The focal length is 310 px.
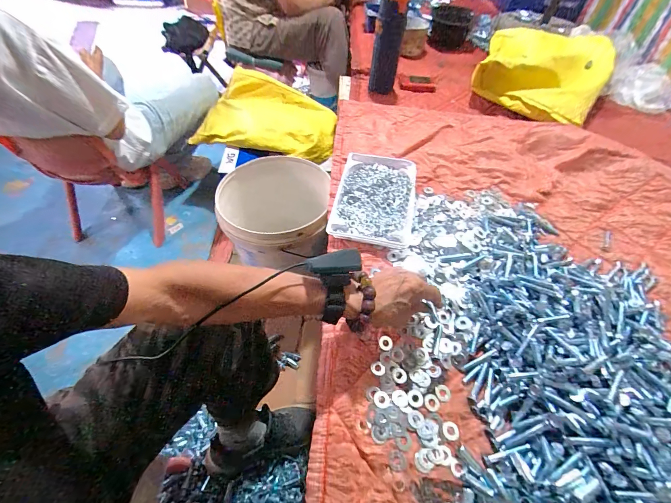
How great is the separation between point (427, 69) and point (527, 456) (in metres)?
0.973

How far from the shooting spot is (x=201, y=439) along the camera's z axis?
0.756 m

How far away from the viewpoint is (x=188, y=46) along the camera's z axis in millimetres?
1184

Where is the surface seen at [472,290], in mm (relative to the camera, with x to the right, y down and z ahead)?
(224, 64, 509)

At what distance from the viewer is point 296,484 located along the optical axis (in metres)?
0.708

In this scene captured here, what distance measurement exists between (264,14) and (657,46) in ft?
3.889

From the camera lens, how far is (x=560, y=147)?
70.4 cm

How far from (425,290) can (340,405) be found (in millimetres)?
193

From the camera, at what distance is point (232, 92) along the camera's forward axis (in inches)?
43.66

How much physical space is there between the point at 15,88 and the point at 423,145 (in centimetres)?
82.4

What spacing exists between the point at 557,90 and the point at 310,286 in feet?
2.692

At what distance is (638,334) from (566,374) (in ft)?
0.507

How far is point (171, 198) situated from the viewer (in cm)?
124.6

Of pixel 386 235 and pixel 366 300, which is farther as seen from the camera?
pixel 386 235

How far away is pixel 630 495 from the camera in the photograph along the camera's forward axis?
33.5cm

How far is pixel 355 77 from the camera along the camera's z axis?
35.18 inches

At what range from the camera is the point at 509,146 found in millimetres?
725

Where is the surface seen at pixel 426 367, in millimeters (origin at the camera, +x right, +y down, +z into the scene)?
(133, 169, 453)

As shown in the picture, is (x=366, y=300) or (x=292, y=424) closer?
(x=366, y=300)

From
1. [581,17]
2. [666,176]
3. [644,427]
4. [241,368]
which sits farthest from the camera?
[581,17]

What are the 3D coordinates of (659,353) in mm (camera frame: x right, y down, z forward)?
(448, 141, 430)

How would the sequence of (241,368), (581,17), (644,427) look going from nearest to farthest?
1. (644,427)
2. (241,368)
3. (581,17)
